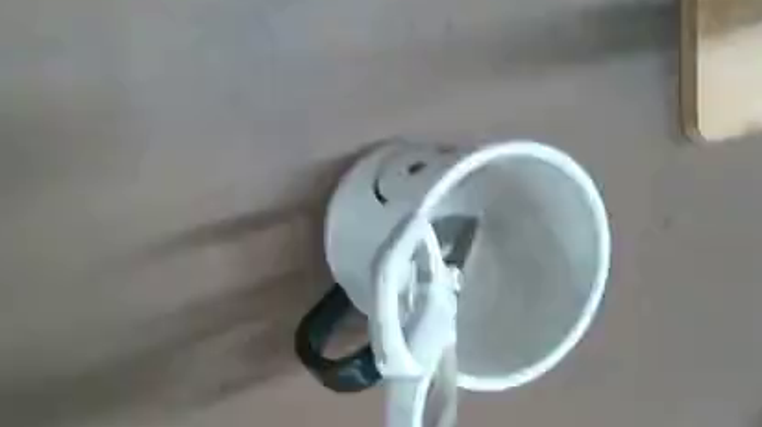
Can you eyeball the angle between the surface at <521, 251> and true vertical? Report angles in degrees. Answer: 5°.
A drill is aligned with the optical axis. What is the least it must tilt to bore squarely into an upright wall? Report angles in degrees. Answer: 63°.
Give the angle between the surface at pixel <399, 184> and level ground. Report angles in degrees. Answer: 87°.
